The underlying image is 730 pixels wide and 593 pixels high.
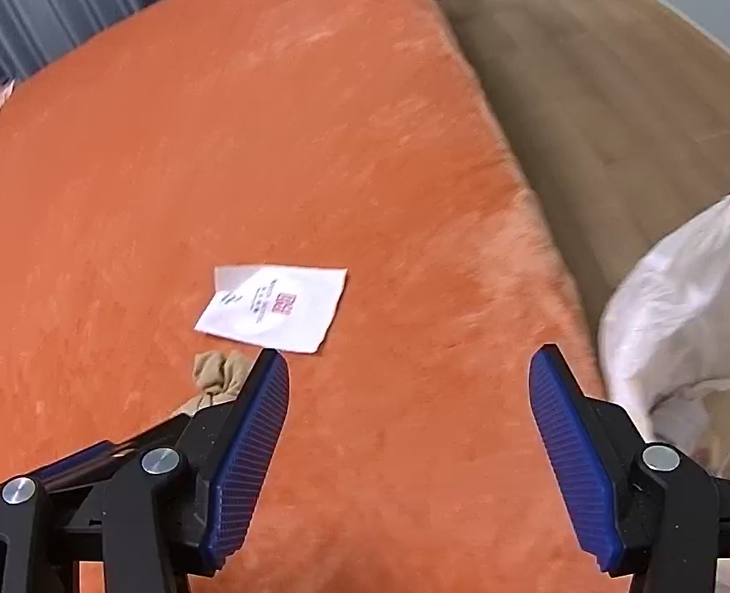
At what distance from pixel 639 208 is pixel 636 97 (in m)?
0.40

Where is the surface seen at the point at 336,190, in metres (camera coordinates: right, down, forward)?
(-0.025, -0.092, 0.445)

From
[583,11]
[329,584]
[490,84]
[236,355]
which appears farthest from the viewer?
[583,11]

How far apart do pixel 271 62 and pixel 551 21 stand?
3.945 feet

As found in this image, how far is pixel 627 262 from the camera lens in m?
0.85

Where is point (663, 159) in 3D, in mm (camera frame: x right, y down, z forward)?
(652, -287, 958)

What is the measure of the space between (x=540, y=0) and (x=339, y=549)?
1.88 meters

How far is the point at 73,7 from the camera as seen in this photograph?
1.65 meters

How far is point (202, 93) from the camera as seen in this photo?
2.279 feet

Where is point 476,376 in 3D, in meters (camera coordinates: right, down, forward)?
(0.066, 0.049, 0.300)

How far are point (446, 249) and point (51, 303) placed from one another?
1.463 ft

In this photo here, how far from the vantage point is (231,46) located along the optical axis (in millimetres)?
784

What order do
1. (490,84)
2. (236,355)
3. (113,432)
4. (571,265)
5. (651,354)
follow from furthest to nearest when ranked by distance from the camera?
(490,84) → (571,265) → (113,432) → (236,355) → (651,354)

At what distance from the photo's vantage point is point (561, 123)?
1.12 m

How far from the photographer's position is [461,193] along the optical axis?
1.300 ft

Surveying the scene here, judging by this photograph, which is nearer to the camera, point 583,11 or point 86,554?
point 86,554

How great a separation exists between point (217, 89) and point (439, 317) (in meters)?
0.54

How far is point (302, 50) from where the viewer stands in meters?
0.66

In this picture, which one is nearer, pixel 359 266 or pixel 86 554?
pixel 86 554

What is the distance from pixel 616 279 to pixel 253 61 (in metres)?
0.71

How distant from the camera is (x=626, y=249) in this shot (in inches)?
34.07

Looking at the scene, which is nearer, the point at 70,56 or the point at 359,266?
the point at 359,266

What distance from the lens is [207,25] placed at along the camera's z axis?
0.93 meters
